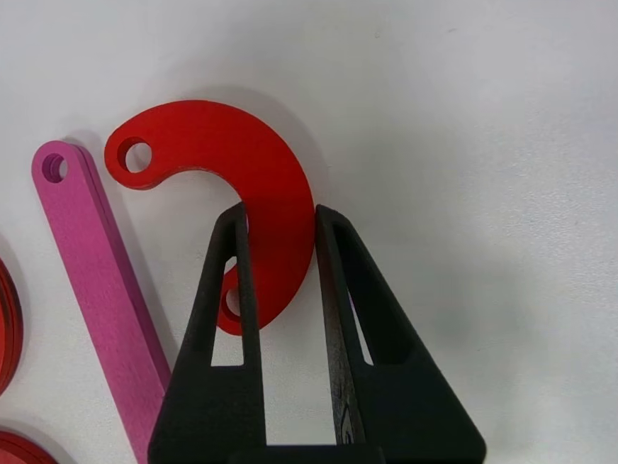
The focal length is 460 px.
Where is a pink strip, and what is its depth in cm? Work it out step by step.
Pixel: (71, 194)
Endpoints: (84, 318), (142, 297)
Apparent size = √((142 − 84)² + (318 − 297)²) = 62 px
Physical size ≈ 1.9 cm
Depth = focal length × physical size / apparent size = 460 × 1.9 / 62 = 14.1 cm
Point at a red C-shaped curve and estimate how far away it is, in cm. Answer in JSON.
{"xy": [204, 135], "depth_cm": 12.1}
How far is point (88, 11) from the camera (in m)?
0.142
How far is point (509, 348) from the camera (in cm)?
11.5
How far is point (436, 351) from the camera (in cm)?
12.0
